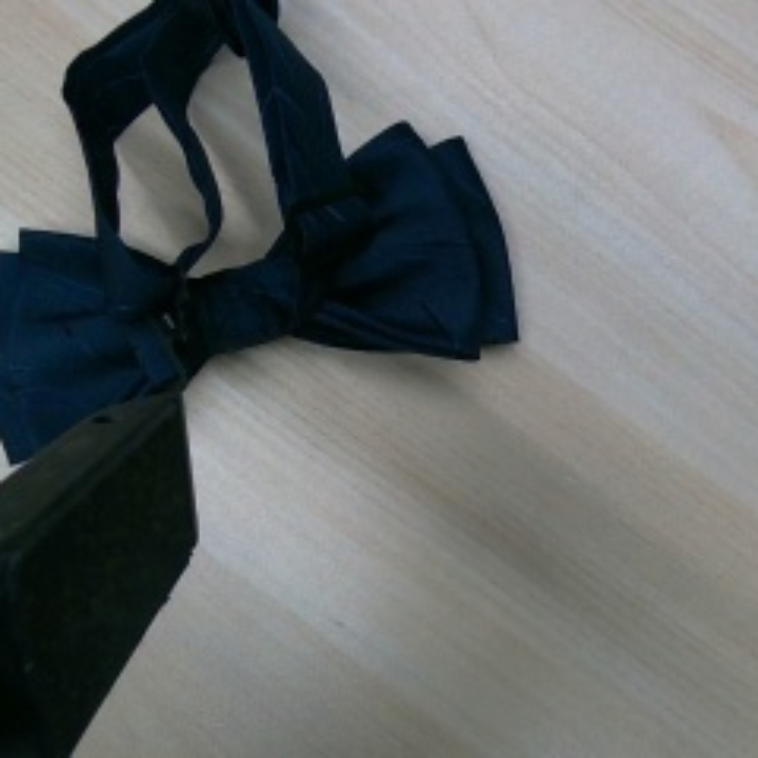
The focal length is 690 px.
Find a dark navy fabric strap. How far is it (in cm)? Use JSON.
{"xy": [383, 276], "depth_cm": 14.2}
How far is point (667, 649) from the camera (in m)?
0.154
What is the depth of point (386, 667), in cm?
15.3
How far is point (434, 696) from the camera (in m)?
0.153
